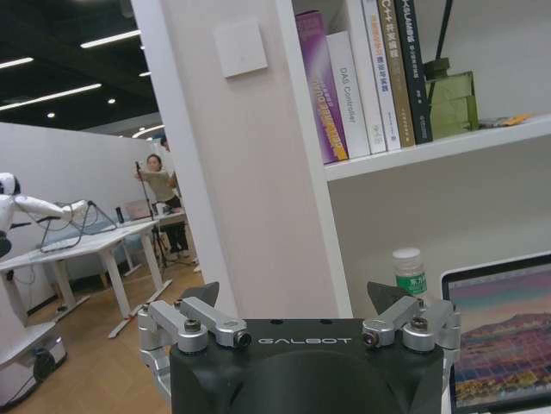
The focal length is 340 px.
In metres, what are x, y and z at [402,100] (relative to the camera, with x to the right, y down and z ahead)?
(0.170, -0.151, 0.457)

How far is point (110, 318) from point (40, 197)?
5.992ft

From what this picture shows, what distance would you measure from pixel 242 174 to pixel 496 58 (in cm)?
51.8

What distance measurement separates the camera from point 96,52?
4976 mm

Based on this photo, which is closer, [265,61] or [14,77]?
[265,61]

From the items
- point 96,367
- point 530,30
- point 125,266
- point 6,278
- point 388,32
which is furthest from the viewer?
point 125,266

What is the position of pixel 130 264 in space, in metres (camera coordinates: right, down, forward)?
(-1.875, 0.665, 4.323)

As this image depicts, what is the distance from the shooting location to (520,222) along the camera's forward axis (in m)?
0.668

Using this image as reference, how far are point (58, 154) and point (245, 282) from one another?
14.532 feet

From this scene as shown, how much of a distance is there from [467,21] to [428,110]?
291 millimetres

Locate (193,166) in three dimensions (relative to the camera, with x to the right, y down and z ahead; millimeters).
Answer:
(-164, -91, 665)

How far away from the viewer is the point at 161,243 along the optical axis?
13.508 feet

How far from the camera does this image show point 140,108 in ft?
18.114

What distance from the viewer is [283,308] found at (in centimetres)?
71.5

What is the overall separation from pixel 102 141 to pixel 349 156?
5.224 m

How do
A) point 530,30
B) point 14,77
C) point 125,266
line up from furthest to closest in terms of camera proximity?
point 14,77, point 125,266, point 530,30

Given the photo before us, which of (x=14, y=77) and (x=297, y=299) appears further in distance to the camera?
(x=14, y=77)

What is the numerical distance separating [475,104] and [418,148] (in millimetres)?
180

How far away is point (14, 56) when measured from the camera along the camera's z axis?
15.918 ft

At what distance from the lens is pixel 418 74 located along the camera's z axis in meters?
0.452

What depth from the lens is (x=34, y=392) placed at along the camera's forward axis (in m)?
2.076

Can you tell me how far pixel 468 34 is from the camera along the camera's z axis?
61.2 centimetres
